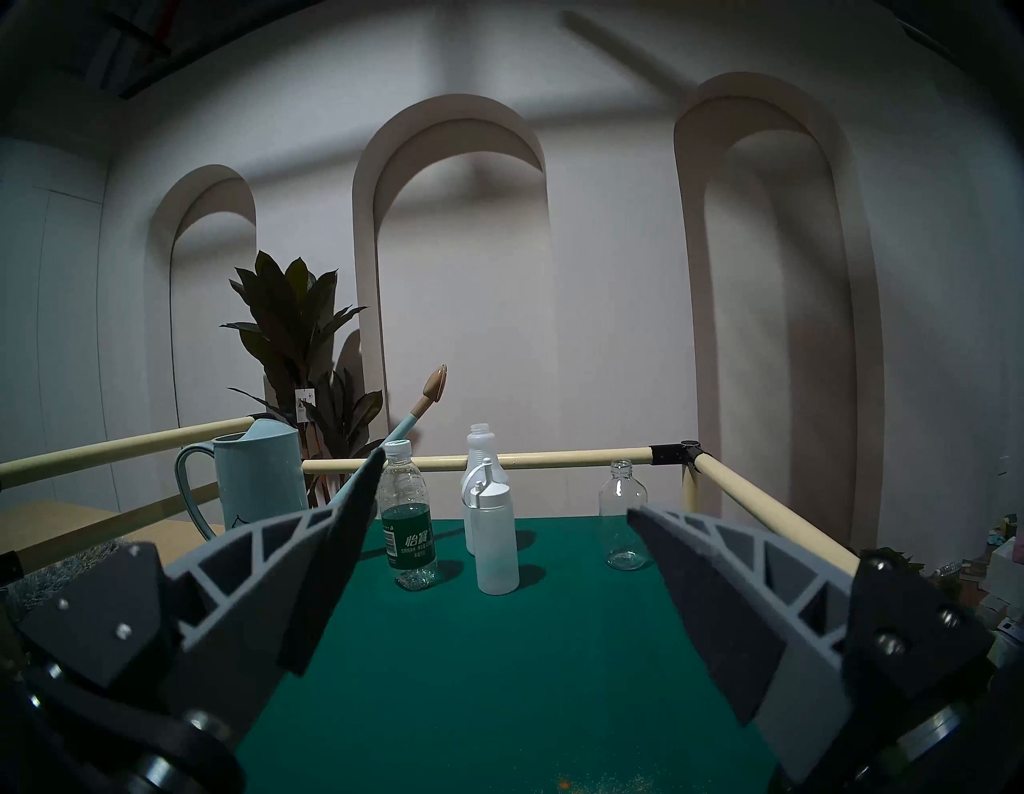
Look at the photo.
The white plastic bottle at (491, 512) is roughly 49 millimeters across.
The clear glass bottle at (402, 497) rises 170 millimeters from the tabletop.
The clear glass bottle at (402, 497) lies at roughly 468 millimeters from the camera.
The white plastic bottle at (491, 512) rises 124 millimeters from the tabletop.
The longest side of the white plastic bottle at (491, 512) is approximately 164 millimeters.
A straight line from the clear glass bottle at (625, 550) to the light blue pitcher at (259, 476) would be 472 millimeters long.
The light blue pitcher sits 462 millimeters from the camera.
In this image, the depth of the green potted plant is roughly 1352 millimeters.
